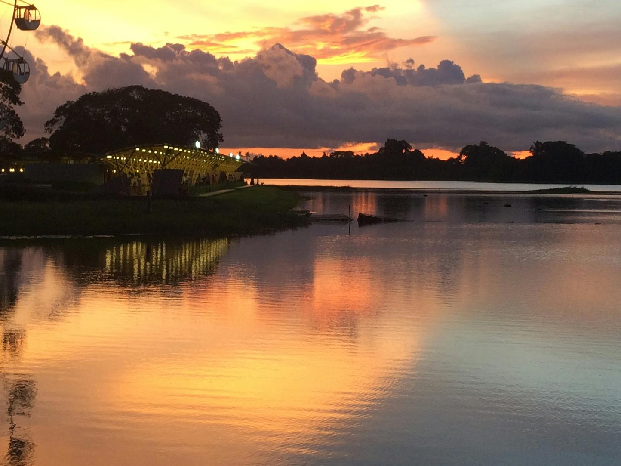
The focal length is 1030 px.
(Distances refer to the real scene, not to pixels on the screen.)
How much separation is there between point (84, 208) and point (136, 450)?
38451 millimetres

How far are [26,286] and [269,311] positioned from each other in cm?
610

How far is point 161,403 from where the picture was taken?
39.3ft

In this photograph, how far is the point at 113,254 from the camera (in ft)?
110

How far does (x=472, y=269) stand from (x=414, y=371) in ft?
57.4

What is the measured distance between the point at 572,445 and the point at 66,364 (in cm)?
694

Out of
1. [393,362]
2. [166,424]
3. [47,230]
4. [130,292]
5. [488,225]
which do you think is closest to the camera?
[166,424]

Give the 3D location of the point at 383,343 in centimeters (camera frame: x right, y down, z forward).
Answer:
(120, 181, 1705)

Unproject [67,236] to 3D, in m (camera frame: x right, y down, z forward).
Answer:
(-9.66, 0.12, 40.49)

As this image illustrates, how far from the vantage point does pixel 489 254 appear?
38.2 meters

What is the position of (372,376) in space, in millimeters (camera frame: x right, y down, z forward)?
(841, 1948, 14179)

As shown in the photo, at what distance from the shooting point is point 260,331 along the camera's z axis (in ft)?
59.1

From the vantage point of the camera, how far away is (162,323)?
18319 mm

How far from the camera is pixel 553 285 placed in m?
27.4

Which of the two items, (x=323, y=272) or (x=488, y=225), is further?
(x=488, y=225)

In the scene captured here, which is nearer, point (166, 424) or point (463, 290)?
point (166, 424)

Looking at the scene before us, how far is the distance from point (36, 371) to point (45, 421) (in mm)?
2759

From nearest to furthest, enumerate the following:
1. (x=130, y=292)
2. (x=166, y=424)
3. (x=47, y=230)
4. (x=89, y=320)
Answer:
(x=166, y=424) < (x=89, y=320) < (x=130, y=292) < (x=47, y=230)

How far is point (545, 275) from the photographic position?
30.1 m

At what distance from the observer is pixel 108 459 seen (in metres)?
9.49

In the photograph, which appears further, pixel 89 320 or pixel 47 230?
pixel 47 230

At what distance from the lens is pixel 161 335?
17.0 m

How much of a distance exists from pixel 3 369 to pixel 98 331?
11.6 feet
